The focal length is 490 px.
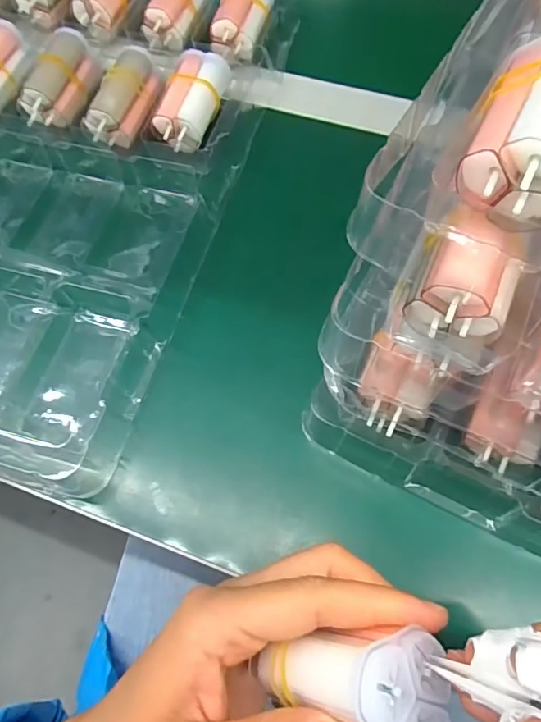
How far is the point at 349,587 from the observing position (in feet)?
0.54

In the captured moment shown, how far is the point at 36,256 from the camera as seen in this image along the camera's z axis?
303mm

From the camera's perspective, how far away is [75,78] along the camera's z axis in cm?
33.7

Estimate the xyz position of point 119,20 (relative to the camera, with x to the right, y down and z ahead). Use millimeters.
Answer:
(-112, -252, 363)

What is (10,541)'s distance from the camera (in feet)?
3.98

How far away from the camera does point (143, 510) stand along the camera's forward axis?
0.24 metres

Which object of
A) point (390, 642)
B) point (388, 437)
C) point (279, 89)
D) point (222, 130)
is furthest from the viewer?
point (279, 89)

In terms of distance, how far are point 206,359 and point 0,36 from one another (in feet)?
0.93

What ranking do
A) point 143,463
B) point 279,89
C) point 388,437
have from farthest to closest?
1. point 279,89
2. point 143,463
3. point 388,437

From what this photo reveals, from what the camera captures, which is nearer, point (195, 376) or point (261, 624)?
point (261, 624)

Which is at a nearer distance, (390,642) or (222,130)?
(390,642)

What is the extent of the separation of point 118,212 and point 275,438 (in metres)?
0.18

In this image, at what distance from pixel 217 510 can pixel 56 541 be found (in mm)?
1243

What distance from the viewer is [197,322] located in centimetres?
28.2

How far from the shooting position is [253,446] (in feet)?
0.82

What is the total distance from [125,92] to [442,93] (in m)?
0.24

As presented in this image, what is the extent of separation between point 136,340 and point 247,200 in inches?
4.64

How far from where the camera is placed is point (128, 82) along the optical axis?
1.071ft

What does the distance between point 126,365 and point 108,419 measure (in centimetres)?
3.2

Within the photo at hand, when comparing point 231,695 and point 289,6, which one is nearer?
point 231,695

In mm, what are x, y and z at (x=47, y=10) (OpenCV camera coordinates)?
(-170, -268, 376)

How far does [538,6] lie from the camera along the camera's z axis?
0.20 metres

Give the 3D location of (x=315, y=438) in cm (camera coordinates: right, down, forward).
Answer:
(2.3, 4.0, 25.1)
